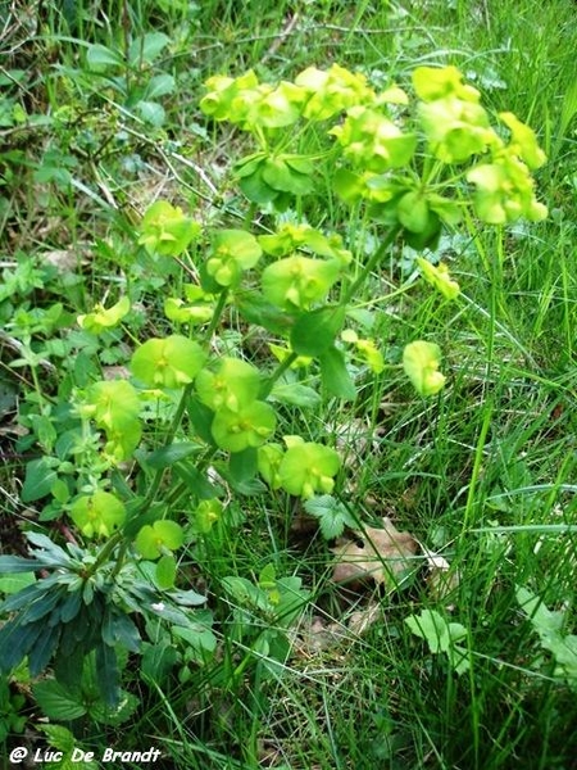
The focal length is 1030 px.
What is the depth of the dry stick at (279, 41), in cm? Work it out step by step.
Edge pixels: (299, 14), (261, 64)
Physical span ≈ 4.6 cm
Span in the image = √((299 - 261)² + (64 - 14)²) = 63 px
Depth = focal length × physical span / span in the image = 1030 × 4.6 / 63 = 75.2 cm
